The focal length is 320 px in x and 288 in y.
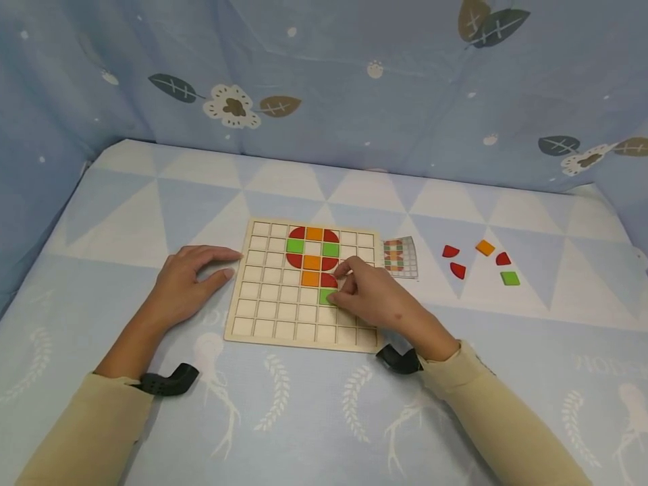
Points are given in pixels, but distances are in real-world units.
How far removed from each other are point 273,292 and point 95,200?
0.341m

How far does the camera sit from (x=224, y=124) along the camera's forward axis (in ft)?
1.767

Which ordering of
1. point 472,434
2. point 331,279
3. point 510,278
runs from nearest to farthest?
point 472,434 < point 331,279 < point 510,278

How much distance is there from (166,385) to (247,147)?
454mm

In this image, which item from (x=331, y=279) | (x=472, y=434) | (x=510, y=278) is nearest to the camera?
(x=472, y=434)

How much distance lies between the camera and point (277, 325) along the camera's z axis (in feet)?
1.472

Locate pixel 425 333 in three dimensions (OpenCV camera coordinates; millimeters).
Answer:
(117, 116, 374)

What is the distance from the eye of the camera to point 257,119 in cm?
52.2

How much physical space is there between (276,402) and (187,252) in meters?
0.251

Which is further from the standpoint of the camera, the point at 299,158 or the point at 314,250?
the point at 299,158

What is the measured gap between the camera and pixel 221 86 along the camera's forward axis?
1.562ft

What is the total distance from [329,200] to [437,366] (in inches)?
13.53

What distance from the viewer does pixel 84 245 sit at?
457mm

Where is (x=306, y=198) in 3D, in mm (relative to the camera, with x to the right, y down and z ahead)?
(-32, -89, 576)

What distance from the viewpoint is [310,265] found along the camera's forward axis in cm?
50.3

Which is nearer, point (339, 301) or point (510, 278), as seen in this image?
point (339, 301)

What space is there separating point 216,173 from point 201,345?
0.332 meters

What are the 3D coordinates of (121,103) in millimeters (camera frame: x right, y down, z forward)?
(-335, -257, 513)

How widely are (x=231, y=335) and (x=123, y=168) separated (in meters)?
0.385

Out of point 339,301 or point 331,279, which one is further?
point 331,279

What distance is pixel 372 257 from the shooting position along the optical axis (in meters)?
0.530

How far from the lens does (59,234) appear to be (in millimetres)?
463

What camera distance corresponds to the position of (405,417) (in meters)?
0.417
